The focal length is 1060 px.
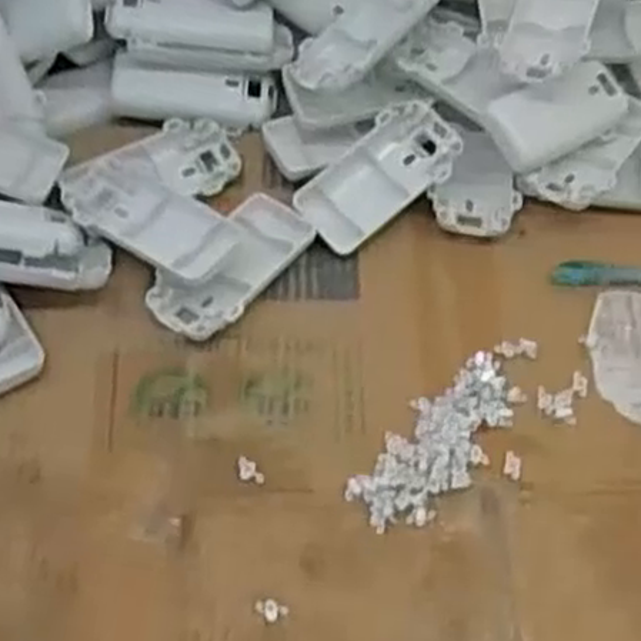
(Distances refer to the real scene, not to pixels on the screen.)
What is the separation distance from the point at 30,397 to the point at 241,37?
0.783 ft

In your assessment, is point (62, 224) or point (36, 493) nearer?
point (36, 493)

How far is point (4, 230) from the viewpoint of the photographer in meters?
0.553

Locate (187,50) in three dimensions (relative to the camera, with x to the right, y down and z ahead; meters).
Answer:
(-0.075, -0.153, 0.614)

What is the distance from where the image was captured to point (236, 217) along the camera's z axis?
1.903 feet

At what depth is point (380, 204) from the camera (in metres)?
0.579

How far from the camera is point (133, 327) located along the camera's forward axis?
0.553 metres

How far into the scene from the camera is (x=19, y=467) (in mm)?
517

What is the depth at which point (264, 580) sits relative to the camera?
487 millimetres

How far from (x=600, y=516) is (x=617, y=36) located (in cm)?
29.4

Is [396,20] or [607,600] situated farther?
[396,20]

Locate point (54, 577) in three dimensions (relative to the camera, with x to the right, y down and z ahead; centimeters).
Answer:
(-12.0, 11.7, 48.8)

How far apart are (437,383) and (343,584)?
0.380ft

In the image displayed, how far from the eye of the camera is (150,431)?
20.70 inches

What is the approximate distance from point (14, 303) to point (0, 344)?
0.023 meters

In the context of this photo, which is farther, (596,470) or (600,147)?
(600,147)

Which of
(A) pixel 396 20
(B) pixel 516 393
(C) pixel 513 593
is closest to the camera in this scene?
(C) pixel 513 593

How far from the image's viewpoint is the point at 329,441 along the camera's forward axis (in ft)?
1.715

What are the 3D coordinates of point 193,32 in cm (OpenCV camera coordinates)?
(-7.2, -16.4, 61.4)

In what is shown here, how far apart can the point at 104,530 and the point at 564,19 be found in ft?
1.198

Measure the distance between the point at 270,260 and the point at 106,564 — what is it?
176mm

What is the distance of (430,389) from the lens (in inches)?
21.20

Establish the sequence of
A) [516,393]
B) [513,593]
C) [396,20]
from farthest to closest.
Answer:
1. [396,20]
2. [516,393]
3. [513,593]
